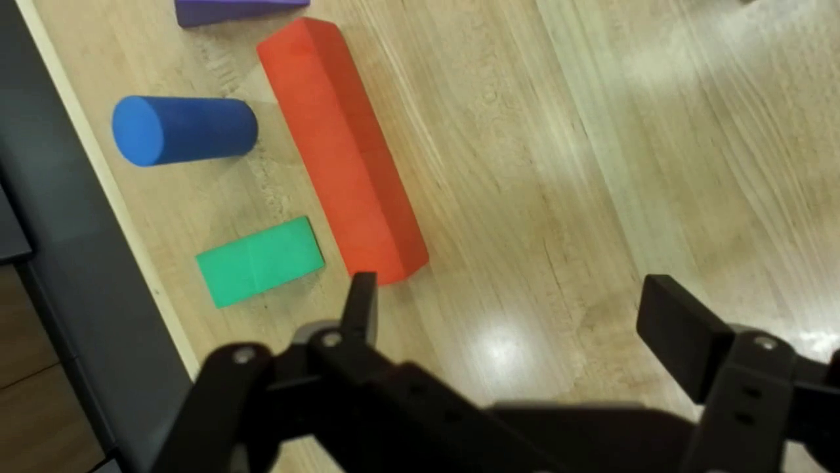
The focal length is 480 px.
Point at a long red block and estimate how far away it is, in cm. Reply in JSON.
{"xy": [342, 150], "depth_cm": 26.1}
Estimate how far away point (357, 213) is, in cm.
26.8
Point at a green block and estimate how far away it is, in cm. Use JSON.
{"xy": [260, 261], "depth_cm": 31.4}
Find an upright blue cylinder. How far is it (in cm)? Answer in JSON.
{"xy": [184, 130], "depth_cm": 26.8}
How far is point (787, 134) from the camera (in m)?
0.220
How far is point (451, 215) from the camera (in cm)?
28.8
